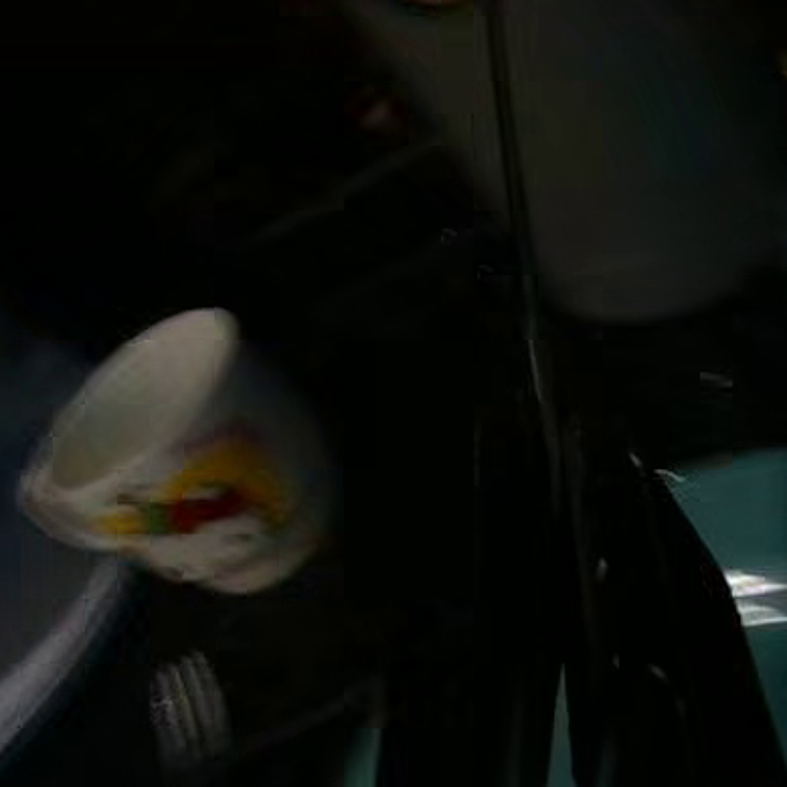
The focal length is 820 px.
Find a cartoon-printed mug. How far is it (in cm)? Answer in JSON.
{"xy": [183, 464], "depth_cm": 27.2}
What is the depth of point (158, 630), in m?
0.329
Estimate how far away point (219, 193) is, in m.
0.432
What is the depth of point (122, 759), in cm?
28.9
